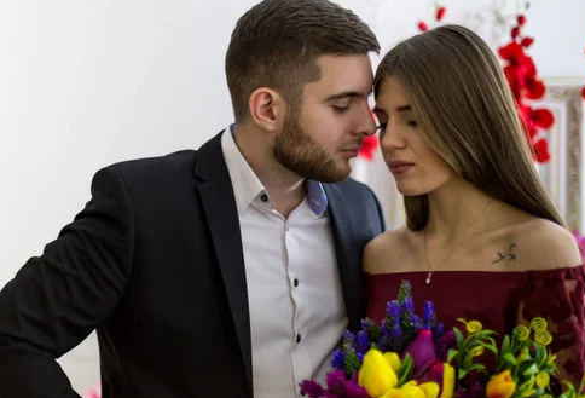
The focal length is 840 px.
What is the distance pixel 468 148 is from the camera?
1935 mm

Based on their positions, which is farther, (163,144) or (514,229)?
(163,144)

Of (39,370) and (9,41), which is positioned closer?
(39,370)

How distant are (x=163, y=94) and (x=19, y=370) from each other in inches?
85.6

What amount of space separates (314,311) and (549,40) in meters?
1.97

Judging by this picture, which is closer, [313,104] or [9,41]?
[313,104]

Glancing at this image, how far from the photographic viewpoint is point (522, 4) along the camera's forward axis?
350 cm

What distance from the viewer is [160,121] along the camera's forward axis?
3.76 metres

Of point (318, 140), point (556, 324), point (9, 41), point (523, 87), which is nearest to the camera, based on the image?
point (556, 324)

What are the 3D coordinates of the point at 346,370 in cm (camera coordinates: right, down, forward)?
(10, 31, 150)

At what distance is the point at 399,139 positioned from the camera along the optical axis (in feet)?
6.48

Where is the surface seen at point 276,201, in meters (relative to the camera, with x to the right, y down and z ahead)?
(-0.04, 0.01, 2.17)

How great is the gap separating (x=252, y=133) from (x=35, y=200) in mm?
1950

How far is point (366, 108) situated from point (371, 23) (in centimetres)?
156

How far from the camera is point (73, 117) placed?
12.4 ft

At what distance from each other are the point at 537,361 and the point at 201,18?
2669 mm

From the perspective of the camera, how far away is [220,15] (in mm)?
3714

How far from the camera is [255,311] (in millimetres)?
2017

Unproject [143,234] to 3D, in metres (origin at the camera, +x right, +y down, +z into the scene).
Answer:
(-0.34, 0.08, 1.93)

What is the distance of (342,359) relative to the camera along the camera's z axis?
1.54m

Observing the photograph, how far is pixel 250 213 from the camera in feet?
6.93

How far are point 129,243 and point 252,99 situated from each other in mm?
517

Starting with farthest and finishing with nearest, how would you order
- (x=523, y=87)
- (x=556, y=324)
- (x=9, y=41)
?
1. (x=9, y=41)
2. (x=523, y=87)
3. (x=556, y=324)
